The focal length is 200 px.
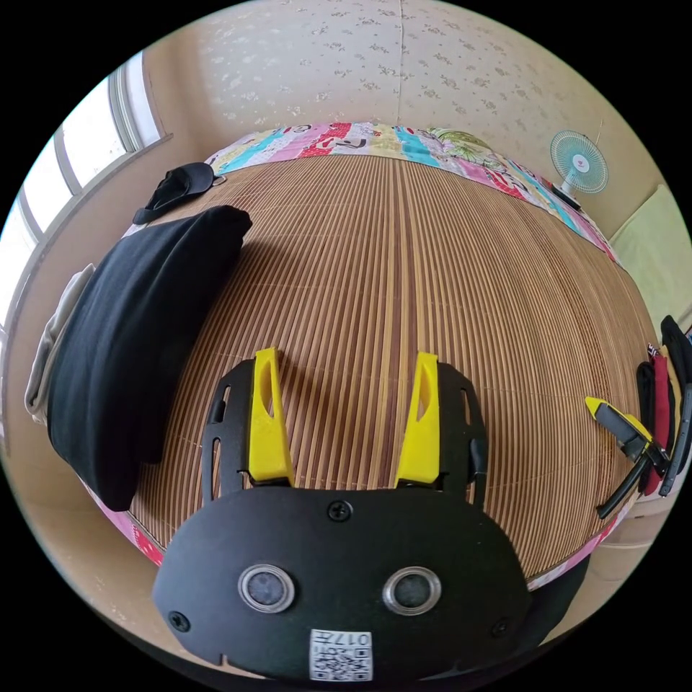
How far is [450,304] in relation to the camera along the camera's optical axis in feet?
0.650

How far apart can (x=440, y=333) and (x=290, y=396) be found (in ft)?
0.491

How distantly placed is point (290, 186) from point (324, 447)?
45.2 cm

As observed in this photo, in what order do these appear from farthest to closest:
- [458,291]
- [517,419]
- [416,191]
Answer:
[416,191] → [458,291] → [517,419]

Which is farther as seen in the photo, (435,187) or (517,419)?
(435,187)

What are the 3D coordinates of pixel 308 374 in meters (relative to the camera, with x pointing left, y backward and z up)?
(0.036, -0.170, -0.017)

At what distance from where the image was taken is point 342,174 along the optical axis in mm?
336

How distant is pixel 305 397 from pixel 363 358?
59 mm

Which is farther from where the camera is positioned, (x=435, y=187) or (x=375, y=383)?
(x=435, y=187)

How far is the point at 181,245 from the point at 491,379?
1.108 feet

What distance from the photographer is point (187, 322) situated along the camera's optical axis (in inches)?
6.92

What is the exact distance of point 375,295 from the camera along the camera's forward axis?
0.661 feet

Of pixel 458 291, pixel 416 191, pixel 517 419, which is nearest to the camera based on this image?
pixel 517 419

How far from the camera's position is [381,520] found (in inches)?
1.76

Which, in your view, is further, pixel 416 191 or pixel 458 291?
pixel 416 191

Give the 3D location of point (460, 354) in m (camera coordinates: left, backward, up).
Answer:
(-0.105, -0.175, 0.000)

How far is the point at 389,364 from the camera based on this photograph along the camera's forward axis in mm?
173

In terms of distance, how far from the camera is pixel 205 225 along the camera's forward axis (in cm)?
16.4

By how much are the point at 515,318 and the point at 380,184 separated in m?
0.339

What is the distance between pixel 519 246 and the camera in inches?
10.01

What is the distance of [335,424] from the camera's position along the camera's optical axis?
0.154 m

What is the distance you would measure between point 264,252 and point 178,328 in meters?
0.142

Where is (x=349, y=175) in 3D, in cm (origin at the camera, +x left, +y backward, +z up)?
(0.2, -33.1, 37.6)
